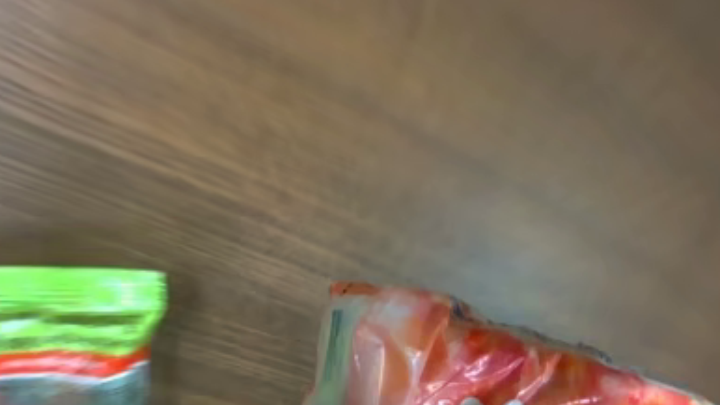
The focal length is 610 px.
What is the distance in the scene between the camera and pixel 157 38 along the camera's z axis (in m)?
0.22

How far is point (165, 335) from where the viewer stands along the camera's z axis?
0.765 feet

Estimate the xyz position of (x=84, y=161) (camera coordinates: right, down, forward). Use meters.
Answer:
(-0.096, -0.014, 0.214)

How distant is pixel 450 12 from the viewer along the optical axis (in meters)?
0.25

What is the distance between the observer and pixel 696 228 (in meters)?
0.33

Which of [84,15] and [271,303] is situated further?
[271,303]

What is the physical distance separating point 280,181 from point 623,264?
0.19 meters

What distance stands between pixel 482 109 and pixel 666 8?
0.11 m

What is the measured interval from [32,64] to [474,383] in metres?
0.18

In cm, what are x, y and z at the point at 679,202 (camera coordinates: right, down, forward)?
(16.8, 0.0, 31.8)

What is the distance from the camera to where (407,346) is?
10.6 cm

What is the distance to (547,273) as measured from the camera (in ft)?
0.97

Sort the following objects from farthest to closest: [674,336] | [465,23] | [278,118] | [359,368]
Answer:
[674,336] → [465,23] → [278,118] → [359,368]

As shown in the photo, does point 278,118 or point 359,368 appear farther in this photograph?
point 278,118

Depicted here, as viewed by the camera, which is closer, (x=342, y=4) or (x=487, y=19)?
(x=342, y=4)

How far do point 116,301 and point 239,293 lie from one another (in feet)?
0.16

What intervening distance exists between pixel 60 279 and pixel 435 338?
146 millimetres

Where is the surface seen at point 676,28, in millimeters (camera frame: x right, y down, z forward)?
(152, -83, 297)

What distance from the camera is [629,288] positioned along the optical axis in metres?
0.32

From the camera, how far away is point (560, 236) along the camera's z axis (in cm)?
29.3

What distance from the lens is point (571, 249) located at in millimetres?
297

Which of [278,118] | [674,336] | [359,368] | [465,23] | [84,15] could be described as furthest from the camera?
[674,336]

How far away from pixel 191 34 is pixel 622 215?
22.0 cm
